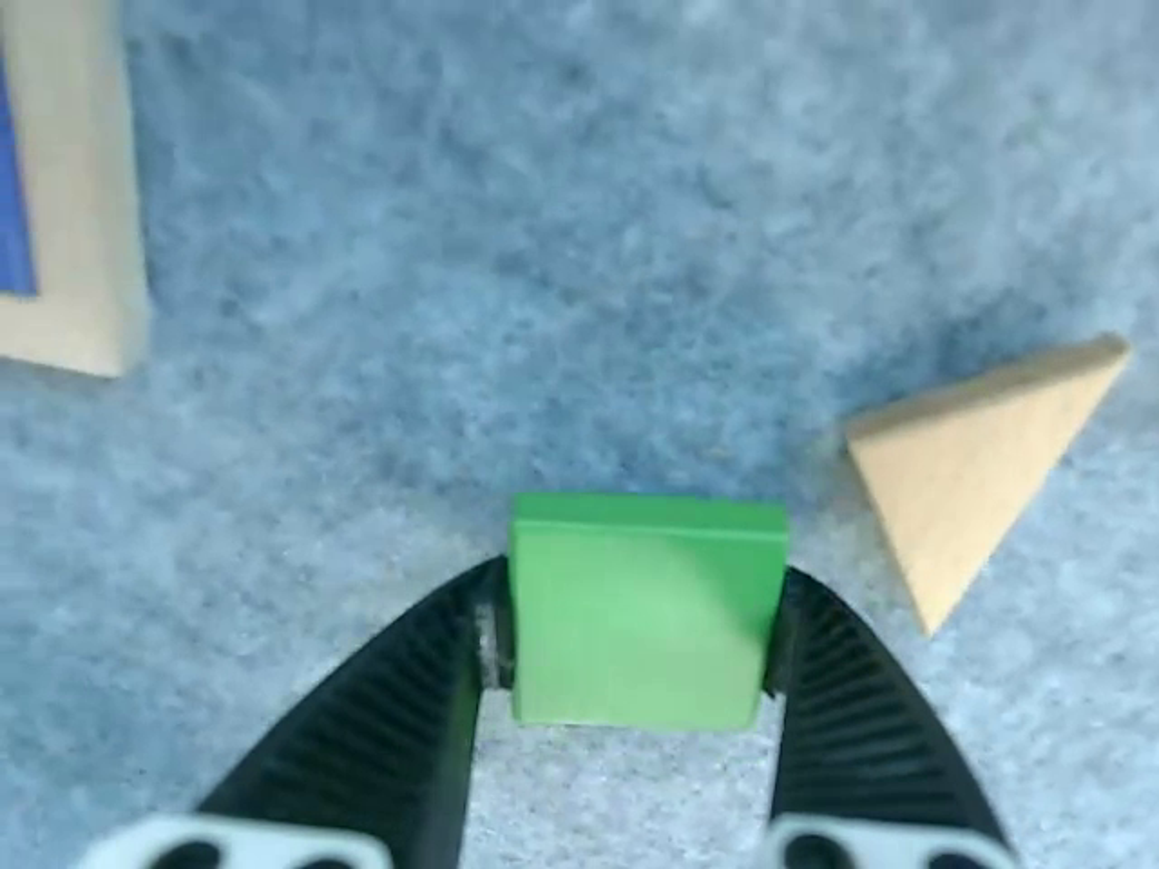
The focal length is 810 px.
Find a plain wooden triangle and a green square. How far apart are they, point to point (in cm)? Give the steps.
Plain wooden triangle: at (969, 478), depth ≈ 10.9 cm
Green square: at (634, 580), depth ≈ 10.7 cm
Difference in the image plane ≈ 4.7 cm
Depth difference = 10.9 - 10.7 = 0.2 cm
Distance = √(difference in the image plane² + depth difference²) = √(4.7² + 0.2²) = 4.7 cm
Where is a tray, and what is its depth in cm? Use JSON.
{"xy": [73, 272], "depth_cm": 10.5}
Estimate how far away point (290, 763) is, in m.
0.08
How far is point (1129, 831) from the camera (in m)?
0.15
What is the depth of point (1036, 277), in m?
0.10
